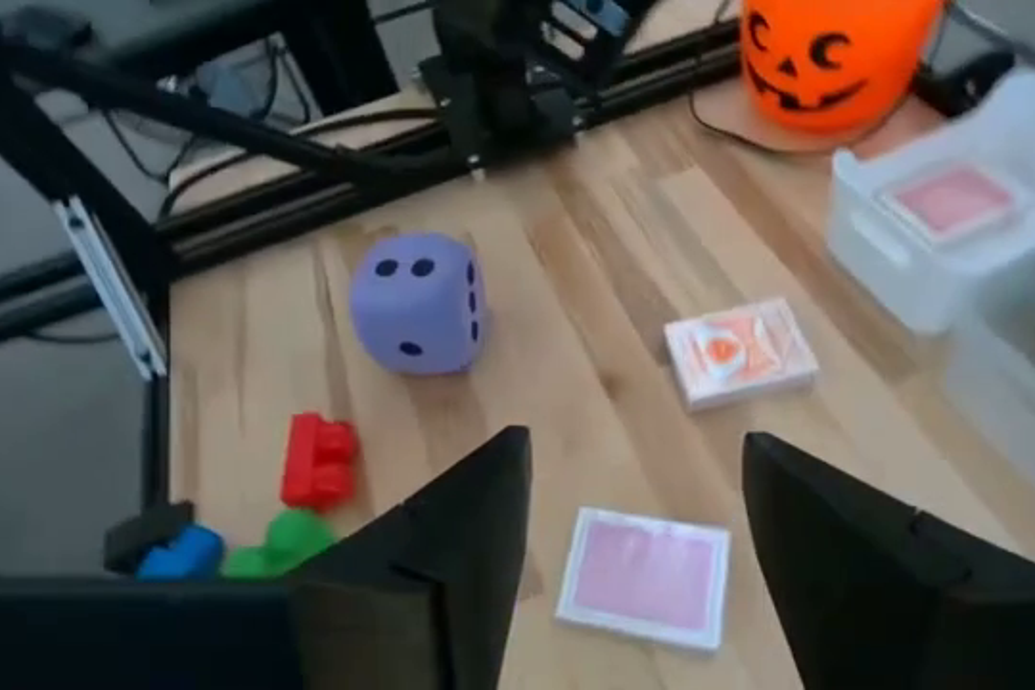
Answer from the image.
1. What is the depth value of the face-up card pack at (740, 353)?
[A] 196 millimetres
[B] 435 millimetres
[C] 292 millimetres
[B]
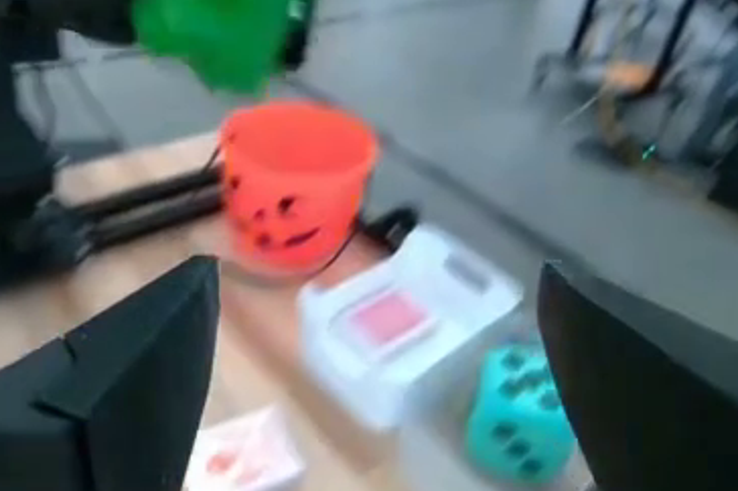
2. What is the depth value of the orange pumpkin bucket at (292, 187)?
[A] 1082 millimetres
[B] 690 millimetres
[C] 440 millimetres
[B]
